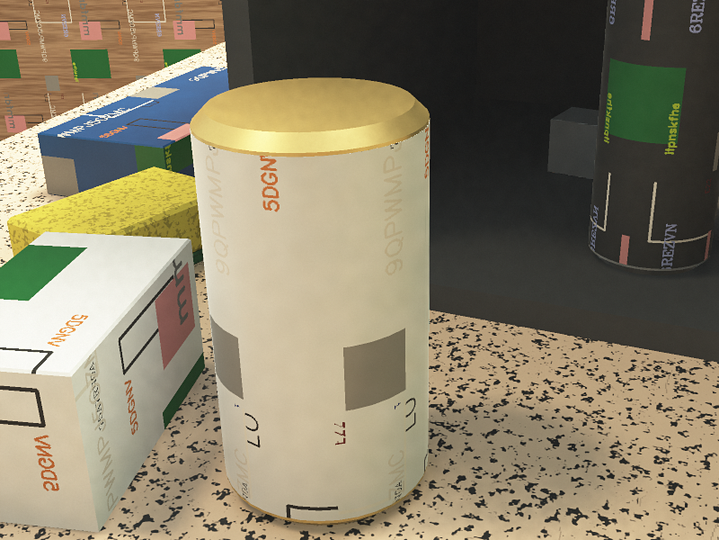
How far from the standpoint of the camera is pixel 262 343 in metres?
0.256

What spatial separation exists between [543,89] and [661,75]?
0.987ft

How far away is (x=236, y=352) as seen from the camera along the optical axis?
0.263 meters

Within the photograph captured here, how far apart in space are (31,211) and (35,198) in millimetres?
116

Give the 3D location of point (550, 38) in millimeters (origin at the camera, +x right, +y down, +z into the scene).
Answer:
(132, -159, 647)

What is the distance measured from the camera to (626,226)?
0.398 meters

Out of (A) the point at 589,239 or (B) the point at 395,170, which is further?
(A) the point at 589,239

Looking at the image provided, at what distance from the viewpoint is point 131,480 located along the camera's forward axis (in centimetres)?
30.3

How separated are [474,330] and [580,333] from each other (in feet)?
0.141

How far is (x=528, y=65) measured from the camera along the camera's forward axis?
661 millimetres

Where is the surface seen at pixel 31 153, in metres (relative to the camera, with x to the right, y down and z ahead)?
(-0.221, -0.079, 0.634)

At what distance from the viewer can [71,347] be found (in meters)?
0.272

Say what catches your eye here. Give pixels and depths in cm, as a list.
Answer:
- can (318, 292): 24.6 cm

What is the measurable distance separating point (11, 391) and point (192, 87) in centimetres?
39.9

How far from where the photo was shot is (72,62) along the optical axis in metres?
3.196

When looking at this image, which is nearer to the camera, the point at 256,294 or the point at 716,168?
the point at 256,294

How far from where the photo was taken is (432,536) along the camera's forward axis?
27.7 cm

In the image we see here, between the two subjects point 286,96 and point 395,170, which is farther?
point 286,96
